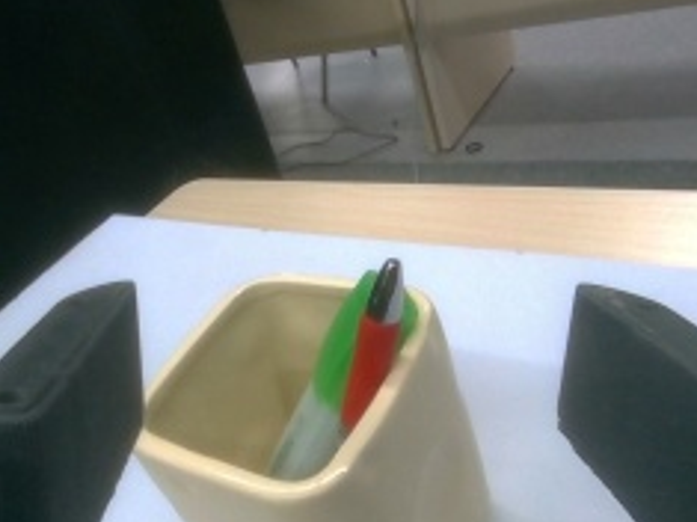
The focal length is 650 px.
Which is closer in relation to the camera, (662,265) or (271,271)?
(662,265)

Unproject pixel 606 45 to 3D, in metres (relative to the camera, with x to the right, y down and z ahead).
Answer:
(0.836, -0.702, 2.200)

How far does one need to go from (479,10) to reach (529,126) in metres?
0.410

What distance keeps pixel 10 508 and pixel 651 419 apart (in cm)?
7.4

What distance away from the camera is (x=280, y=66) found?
3.037 meters

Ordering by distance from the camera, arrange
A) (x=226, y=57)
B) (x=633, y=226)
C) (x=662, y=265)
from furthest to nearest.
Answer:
(x=226, y=57) > (x=633, y=226) > (x=662, y=265)

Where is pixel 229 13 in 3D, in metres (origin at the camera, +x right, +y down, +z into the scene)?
(-0.362, -0.749, 1.943)

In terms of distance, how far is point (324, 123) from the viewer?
235.7 centimetres

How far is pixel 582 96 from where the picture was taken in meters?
1.972

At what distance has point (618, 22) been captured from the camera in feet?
7.632

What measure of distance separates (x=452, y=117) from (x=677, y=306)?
1.678 meters

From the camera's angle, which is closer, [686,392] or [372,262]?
[686,392]

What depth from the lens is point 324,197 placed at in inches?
21.39

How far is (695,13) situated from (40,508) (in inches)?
100.67

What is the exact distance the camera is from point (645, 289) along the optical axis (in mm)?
336

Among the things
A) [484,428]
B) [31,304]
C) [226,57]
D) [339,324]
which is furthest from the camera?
[226,57]

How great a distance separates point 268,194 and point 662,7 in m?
1.283

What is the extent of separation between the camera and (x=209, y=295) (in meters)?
0.444

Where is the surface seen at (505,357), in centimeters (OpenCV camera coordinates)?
(7.6, 4.8, 32.3)

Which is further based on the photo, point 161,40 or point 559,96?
point 559,96

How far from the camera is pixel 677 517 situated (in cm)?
7.8

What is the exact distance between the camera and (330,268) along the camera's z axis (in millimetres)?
429

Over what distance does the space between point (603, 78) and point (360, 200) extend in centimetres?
175.4
